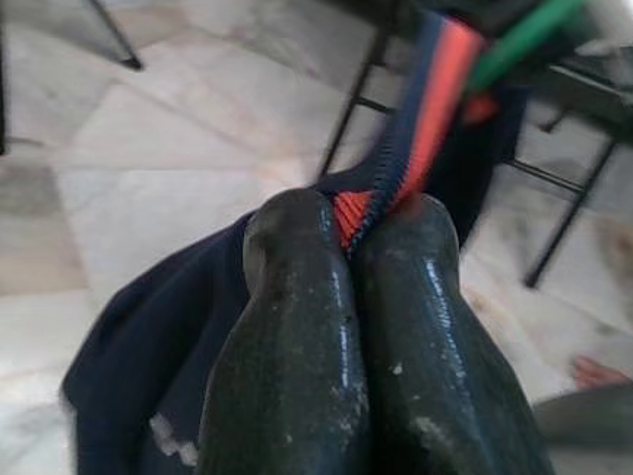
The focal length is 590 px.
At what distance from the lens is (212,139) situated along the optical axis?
107.2 centimetres

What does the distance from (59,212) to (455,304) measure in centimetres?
94.8

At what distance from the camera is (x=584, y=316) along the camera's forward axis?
3.444 ft

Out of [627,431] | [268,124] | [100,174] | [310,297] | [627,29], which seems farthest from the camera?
[268,124]

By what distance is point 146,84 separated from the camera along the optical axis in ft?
3.625

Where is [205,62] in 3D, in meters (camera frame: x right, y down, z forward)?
(-0.231, -0.362, 1.179)

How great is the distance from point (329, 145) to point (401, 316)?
995 millimetres

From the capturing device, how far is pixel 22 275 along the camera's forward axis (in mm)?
848

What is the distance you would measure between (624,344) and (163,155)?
87.0cm

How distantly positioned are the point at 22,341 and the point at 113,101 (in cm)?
47.6

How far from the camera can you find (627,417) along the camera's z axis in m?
0.343

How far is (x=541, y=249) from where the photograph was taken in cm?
111.5

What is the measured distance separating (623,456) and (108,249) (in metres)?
0.759

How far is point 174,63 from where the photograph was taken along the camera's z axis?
45.43 inches

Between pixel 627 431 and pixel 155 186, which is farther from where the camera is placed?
pixel 155 186

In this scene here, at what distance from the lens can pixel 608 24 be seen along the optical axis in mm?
191

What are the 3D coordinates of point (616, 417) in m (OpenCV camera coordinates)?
(0.172, 0.103, 0.348)

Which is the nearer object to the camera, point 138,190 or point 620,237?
point 138,190

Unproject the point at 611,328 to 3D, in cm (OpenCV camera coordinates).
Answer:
(51.6, 15.8, 105.1)

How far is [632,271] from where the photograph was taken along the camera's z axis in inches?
44.87

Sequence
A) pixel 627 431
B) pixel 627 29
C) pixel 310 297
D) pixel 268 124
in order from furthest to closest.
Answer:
pixel 268 124, pixel 627 431, pixel 627 29, pixel 310 297

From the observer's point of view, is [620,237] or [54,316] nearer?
[54,316]

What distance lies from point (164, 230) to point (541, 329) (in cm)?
65.3
